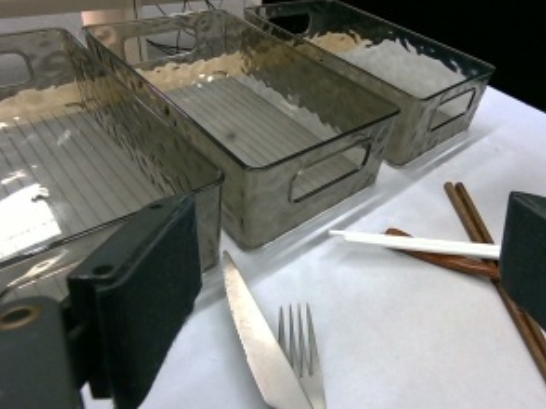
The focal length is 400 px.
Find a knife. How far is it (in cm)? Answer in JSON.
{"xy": [283, 393], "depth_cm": 20.7}
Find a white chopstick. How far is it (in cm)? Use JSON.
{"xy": [413, 244], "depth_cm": 30.6}
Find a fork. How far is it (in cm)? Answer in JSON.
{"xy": [298, 343], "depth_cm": 24.4}
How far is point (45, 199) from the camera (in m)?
0.295
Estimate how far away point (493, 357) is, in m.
0.255
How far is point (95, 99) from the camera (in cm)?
38.6
